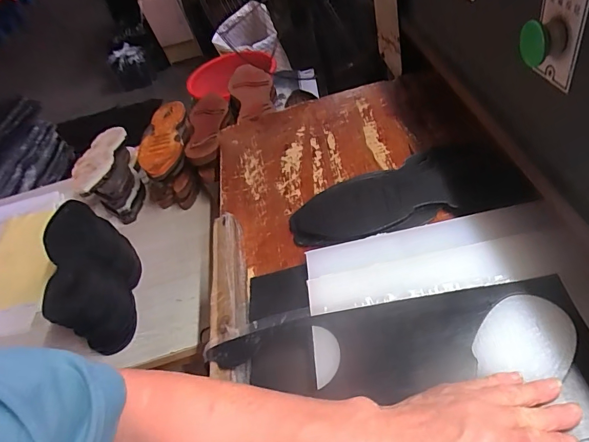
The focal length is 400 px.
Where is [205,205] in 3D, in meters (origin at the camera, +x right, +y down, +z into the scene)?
(-0.214, -0.038, 0.996)

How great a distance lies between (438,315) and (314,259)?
0.170 meters

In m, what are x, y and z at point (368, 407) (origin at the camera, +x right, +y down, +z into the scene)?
(0.060, 0.149, 0.315)

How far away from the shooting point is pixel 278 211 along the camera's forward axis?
630 millimetres

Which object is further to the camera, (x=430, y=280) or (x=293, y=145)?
(x=293, y=145)

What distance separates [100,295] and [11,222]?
63.1 cm

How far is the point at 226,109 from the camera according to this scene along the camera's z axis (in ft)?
3.391

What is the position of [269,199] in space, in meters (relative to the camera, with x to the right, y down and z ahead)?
(-0.039, -0.035, 0.656)

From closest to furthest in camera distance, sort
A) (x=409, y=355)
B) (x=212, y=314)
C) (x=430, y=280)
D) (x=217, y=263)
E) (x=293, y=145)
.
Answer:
(x=409, y=355) → (x=430, y=280) → (x=212, y=314) → (x=217, y=263) → (x=293, y=145)

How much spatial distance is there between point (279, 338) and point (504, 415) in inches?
9.26

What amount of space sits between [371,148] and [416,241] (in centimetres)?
24.0

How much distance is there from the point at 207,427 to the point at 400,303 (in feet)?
0.721

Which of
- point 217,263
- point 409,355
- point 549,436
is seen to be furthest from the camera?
point 217,263

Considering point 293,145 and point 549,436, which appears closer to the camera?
point 549,436

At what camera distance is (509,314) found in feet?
1.247

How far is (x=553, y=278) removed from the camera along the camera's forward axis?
15.29 inches

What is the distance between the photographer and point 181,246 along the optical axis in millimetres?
911

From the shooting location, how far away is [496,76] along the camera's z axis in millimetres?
471

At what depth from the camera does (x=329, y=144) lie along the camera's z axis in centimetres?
70.3

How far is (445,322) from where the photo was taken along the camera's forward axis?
39.2 centimetres

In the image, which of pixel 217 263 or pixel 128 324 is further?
pixel 128 324

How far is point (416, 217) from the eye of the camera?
1.713ft

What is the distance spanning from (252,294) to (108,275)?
35.1 cm
